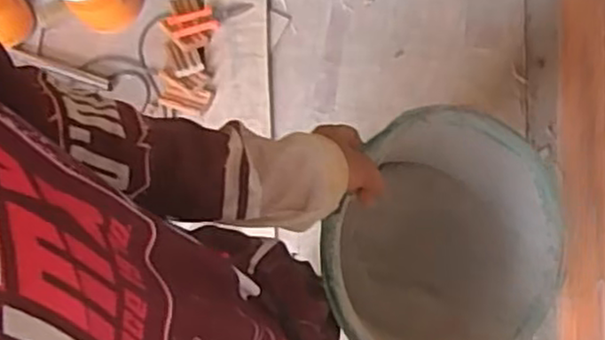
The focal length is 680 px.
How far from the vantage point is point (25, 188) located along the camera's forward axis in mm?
276

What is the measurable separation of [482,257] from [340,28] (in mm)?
937

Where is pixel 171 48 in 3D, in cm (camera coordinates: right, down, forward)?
(-27.9, -26.6, 164.6)

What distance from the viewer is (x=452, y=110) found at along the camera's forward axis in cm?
67.0

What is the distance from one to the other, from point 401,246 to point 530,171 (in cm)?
18.1

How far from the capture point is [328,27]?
5.332 ft

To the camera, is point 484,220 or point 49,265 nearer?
point 49,265

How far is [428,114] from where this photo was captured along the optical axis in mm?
654

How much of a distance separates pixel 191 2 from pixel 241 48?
15.6cm

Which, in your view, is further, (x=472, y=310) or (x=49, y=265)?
(x=472, y=310)

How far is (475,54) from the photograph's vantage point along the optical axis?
1549mm

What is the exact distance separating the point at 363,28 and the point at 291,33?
0.542 feet

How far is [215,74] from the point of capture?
5.357ft

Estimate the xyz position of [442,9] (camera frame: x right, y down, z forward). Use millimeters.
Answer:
(327, -371, 1586)

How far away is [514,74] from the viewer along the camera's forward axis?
150.8cm

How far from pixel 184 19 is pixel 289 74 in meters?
0.254

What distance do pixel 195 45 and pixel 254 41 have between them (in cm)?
12.9

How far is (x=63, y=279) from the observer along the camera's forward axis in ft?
0.870

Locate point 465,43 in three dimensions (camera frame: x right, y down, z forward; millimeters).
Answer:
(376, -290, 1557)

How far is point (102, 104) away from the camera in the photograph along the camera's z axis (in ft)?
1.721
